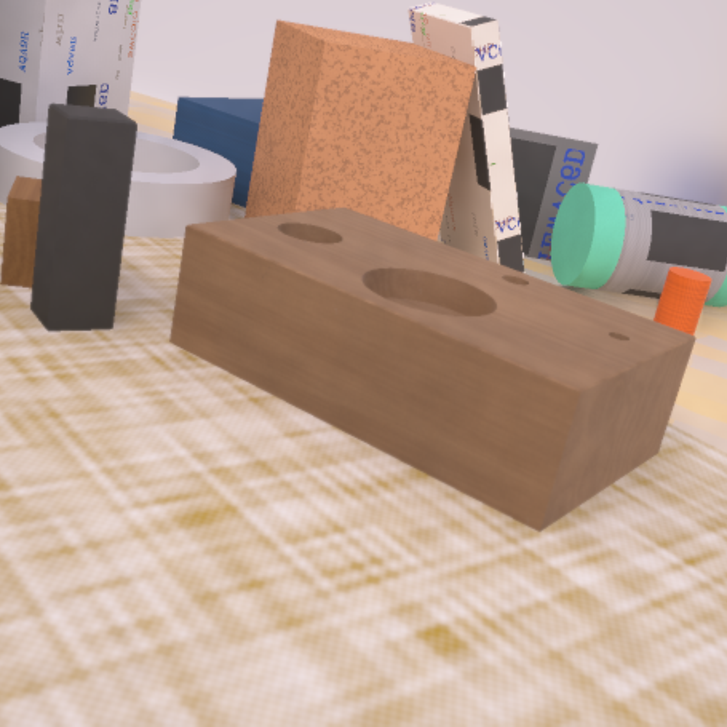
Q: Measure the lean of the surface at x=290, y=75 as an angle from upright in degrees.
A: Approx. 0 deg
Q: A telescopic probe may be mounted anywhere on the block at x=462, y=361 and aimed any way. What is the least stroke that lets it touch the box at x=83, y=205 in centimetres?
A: Approx. 1.9 cm
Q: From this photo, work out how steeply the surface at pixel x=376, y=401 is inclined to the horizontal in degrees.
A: Approx. 90 deg
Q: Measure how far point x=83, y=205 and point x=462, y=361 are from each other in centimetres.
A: Approx. 12.9 cm
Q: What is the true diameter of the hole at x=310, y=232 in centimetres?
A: Approx. 2.2 cm
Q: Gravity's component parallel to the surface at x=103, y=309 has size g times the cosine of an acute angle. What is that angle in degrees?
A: Approx. 0 deg
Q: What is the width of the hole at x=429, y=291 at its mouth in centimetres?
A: Approx. 4.1 cm
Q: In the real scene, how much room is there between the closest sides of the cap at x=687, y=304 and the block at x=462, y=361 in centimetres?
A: Approx. 13.5 cm
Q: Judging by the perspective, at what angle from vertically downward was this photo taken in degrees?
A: Approx. 69 deg
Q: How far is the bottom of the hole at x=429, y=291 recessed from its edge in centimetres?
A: Approx. 1.0 cm
